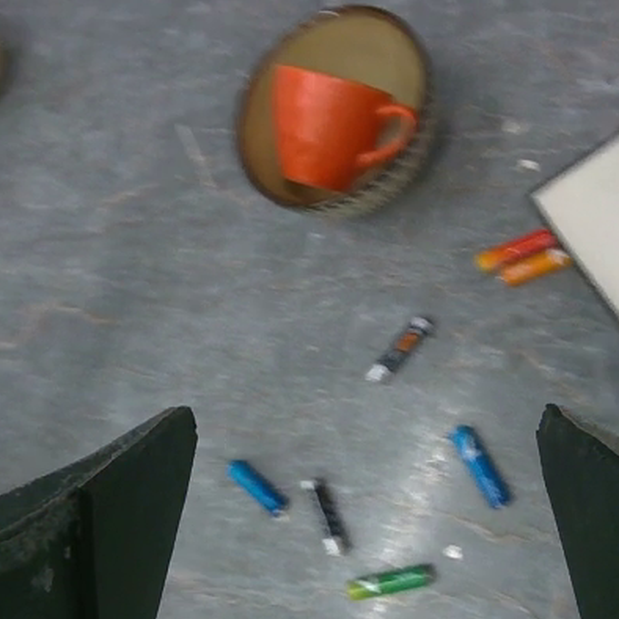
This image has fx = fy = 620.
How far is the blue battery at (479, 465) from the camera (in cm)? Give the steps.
Actual size ≈ 4.2 cm
Endpoints: (457, 428), (503, 505)
Size in pixels = √((503 − 457)² + (505 − 428)²) = 90 px
Depth = focal length × actual size / size in pixels = 620 × 4.2 / 90 = 28.9 cm
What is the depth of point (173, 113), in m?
0.444
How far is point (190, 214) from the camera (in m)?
0.417
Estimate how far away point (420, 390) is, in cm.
32.6
